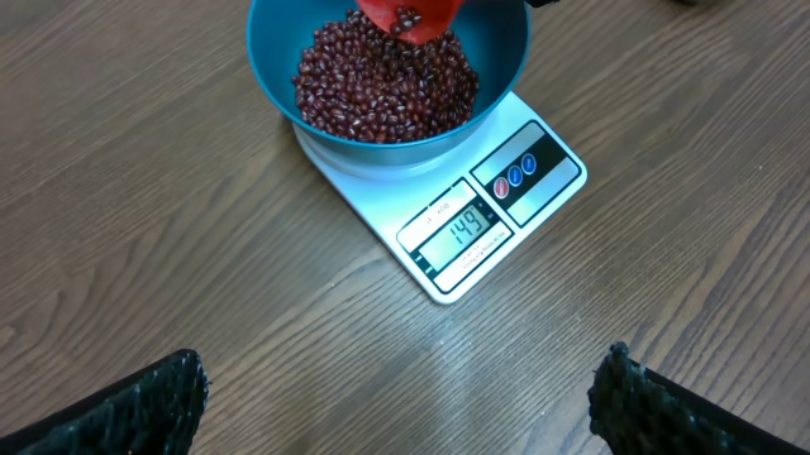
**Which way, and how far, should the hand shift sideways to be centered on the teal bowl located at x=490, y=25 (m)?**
0.058 to the right

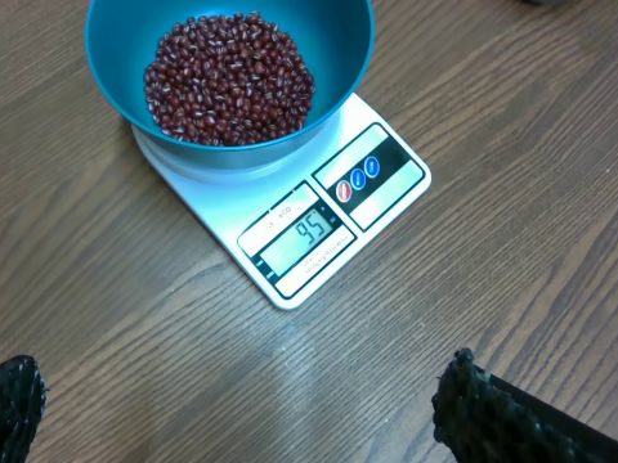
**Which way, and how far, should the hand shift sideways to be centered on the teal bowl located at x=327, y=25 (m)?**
0.054 to the right

